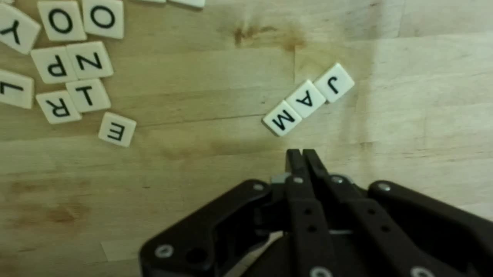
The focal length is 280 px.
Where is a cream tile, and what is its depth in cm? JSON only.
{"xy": [88, 53], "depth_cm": 15.0}
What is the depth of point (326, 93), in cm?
17.4
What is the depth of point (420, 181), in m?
0.22
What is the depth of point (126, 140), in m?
0.18
